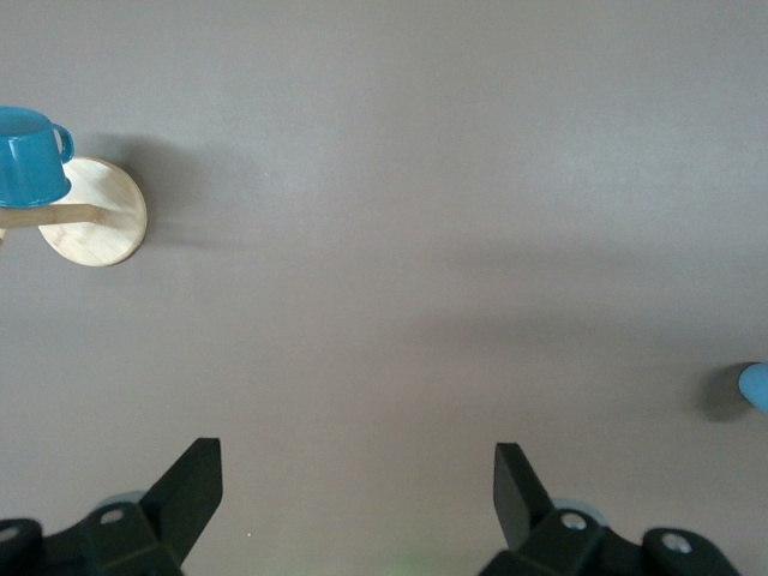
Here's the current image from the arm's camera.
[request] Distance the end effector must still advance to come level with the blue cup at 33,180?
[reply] 10.8 inches
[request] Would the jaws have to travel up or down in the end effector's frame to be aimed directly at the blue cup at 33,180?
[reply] up
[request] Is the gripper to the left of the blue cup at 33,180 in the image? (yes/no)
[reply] no
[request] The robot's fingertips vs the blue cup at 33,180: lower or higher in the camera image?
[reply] lower
